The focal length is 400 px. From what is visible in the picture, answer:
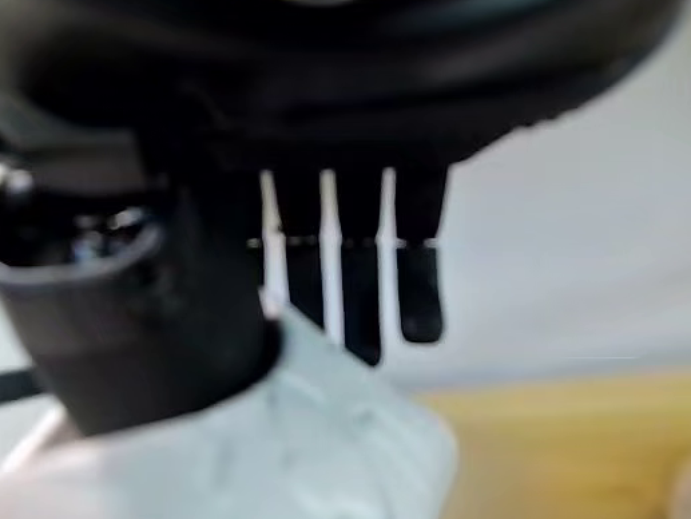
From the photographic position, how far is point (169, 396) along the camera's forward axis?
7.0cm

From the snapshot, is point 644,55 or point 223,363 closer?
point 644,55

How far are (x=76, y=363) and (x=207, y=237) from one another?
0.03 metres

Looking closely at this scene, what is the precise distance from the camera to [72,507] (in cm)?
5.2

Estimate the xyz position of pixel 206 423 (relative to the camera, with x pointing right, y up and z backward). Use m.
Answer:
(-0.022, -0.026, -0.066)

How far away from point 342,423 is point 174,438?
0.03 m

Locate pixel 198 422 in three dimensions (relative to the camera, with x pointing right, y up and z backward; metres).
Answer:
(-0.024, -0.026, -0.066)

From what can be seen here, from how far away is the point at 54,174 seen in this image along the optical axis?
0.06 meters

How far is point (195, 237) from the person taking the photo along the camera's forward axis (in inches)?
2.55

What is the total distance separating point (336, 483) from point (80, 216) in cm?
6.0

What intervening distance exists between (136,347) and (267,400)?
23mm

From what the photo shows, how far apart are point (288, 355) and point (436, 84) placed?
0.183ft

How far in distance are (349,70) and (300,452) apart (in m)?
0.06

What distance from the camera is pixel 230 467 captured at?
0.204 feet

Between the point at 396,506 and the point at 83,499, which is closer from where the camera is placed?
the point at 83,499

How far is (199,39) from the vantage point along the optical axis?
46mm

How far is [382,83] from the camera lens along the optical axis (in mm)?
51

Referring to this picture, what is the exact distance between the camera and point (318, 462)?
70 mm

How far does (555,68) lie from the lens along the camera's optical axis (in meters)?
0.05

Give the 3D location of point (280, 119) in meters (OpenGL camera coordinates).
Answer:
(-0.009, 0.020, -0.056)

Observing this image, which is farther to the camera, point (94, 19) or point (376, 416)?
point (376, 416)
